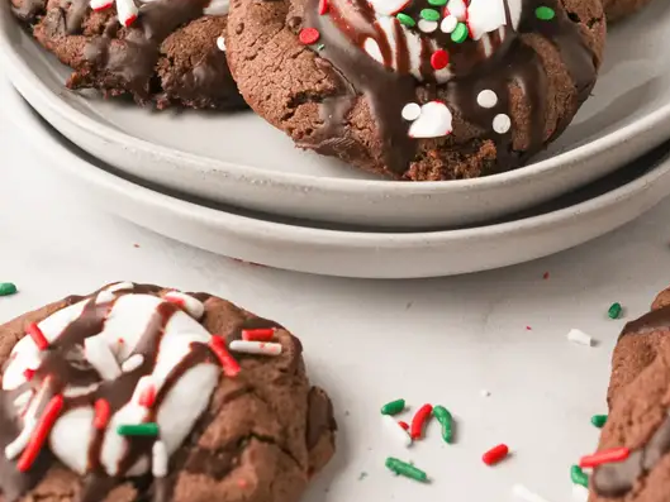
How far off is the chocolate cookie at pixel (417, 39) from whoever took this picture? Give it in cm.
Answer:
50.6
